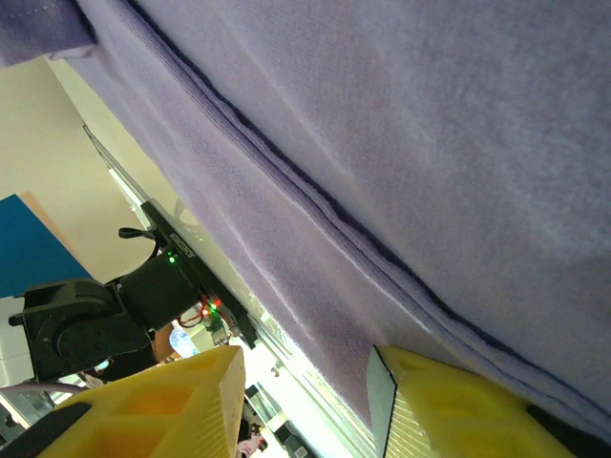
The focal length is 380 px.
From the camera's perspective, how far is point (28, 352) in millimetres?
290

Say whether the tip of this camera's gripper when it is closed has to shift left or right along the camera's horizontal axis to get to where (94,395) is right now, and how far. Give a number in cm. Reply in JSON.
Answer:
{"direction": "left", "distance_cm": 3.9}

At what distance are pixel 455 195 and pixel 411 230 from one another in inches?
0.51

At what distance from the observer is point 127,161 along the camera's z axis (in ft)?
1.17

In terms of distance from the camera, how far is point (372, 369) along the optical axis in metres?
0.09

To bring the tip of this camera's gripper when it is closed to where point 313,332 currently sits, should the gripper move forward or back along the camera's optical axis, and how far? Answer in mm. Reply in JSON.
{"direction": "forward", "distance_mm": 24}

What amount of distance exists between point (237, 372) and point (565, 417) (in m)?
0.06

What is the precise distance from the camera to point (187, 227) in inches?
11.22

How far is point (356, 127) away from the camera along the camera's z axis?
6.1 centimetres

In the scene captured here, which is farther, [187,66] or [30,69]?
[30,69]

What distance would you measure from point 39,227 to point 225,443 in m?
0.62

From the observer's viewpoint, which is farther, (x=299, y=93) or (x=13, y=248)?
(x=13, y=248)

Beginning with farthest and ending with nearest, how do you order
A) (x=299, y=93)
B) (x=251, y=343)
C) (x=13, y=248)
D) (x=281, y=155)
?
(x=13, y=248), (x=251, y=343), (x=281, y=155), (x=299, y=93)

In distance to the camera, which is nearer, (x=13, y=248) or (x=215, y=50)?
(x=215, y=50)

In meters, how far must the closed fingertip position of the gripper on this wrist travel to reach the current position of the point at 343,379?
0.03

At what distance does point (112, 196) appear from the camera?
616mm

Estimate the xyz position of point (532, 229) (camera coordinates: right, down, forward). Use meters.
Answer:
(0.028, 0.000, 0.045)

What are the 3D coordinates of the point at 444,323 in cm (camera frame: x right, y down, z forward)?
(2.6, 1.7, 6.8)

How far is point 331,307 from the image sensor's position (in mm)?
106

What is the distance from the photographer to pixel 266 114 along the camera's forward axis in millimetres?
82

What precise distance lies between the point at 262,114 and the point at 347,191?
0.092ft

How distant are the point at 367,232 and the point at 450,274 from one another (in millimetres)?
19

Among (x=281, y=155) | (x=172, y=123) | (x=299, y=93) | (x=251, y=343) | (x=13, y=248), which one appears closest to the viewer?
(x=299, y=93)

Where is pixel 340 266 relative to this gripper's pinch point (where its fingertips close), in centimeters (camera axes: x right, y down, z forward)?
(0.8, -2.4, -0.2)

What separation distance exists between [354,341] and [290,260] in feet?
0.10

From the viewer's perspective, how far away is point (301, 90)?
0.07 meters

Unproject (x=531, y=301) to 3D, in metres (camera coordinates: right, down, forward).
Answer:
(0.031, 0.010, 0.051)
